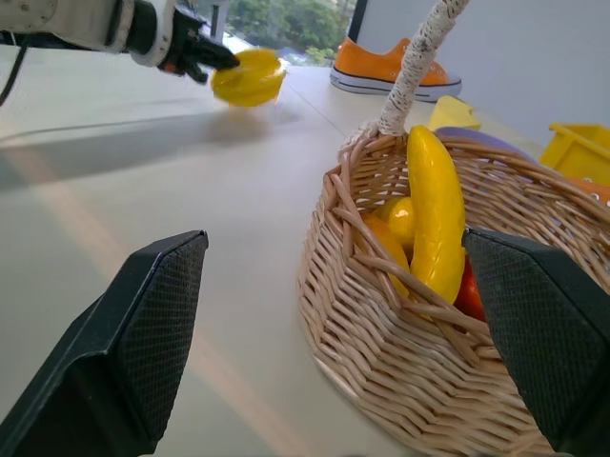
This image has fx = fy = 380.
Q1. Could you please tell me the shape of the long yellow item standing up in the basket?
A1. Long and slightly curved

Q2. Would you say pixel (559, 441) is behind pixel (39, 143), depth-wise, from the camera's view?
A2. no

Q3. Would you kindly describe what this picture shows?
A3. A gripper is positioned at a wicker basket of toy produce on a pale table, while another robotic arm holds a yellow object in the background near an orange shoe.

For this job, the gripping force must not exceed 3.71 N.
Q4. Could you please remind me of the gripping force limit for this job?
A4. The gripping force limit is 3.71 N.

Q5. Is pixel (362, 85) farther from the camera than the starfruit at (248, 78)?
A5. yes

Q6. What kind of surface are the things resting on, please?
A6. A smooth, pale tabletop

